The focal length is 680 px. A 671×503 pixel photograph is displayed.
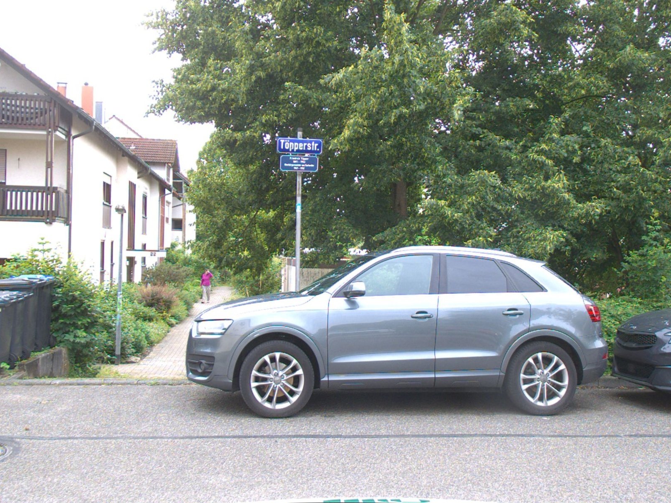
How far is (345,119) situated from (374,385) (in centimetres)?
474

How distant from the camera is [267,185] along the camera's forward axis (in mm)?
13706

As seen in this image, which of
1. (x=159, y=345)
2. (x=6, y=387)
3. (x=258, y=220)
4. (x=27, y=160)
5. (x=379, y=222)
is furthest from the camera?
(x=27, y=160)

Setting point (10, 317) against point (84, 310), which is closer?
point (10, 317)

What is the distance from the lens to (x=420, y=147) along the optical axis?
9532mm

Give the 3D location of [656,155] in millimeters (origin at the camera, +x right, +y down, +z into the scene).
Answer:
(5496, -1562, 11540)

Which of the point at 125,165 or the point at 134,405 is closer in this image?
the point at 134,405

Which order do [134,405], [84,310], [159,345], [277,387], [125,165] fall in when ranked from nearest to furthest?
[277,387] < [134,405] < [84,310] < [159,345] < [125,165]

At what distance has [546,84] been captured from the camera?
449 inches

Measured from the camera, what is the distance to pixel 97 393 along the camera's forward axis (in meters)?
7.59

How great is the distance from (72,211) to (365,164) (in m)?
14.4

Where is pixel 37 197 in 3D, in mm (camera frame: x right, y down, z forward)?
(-10043, -1755, 22946)

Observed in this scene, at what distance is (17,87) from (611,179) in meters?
19.6

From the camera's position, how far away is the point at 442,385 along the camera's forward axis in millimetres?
6400

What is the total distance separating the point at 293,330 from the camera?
621 centimetres

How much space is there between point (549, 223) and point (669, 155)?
202cm

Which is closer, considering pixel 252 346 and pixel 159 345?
pixel 252 346

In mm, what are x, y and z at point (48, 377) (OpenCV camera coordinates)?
(-3914, 1645, 9274)

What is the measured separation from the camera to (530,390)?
6.53 metres

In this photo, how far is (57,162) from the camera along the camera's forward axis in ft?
75.4

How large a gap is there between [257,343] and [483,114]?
22.9ft

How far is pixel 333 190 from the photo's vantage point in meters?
12.4

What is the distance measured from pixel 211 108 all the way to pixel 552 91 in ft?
23.1
